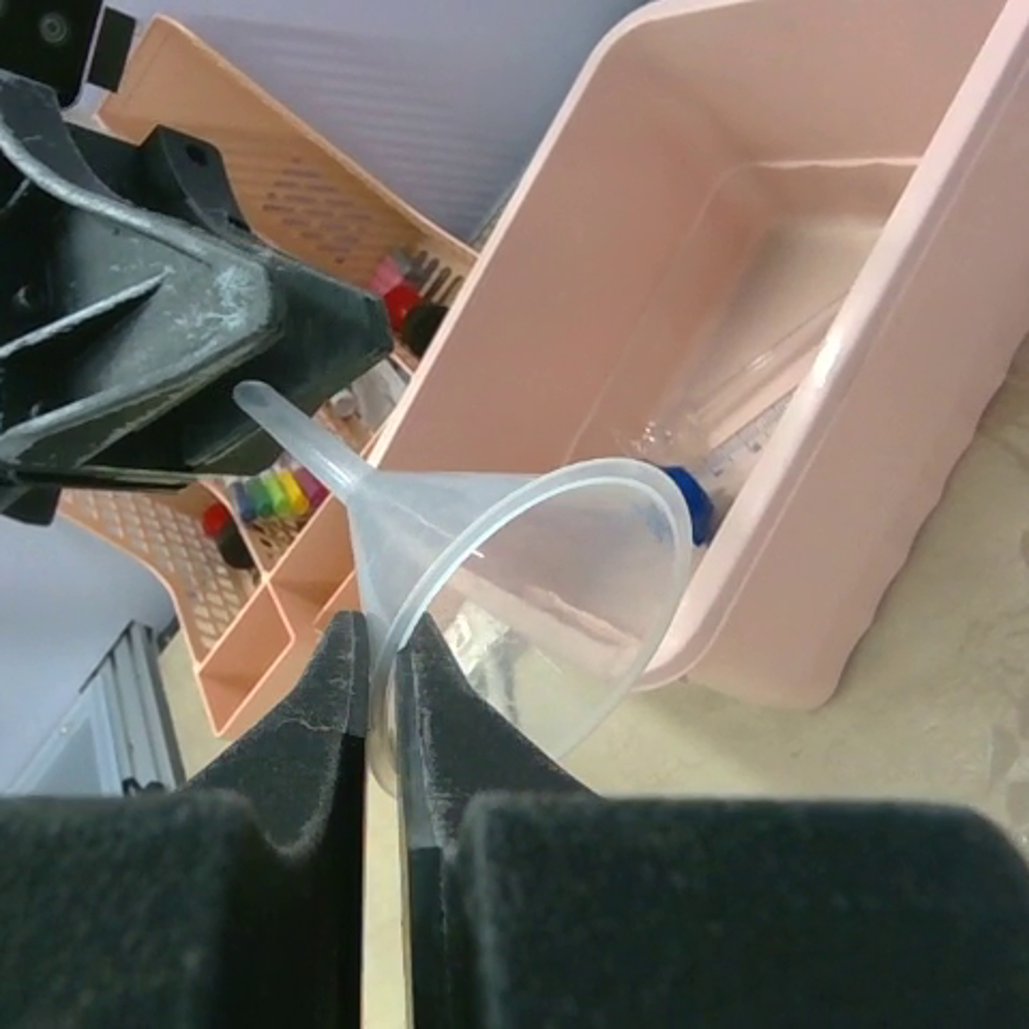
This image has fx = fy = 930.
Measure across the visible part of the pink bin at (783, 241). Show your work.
Physical span ≈ 23.0 cm
Edges: (531, 167), (981, 412)
Span in pixels = sqrt((981 - 531)^2 + (412 - 167)^2) = 512 px
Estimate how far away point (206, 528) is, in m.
0.802
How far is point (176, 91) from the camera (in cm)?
65.1
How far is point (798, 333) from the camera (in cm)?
47.9
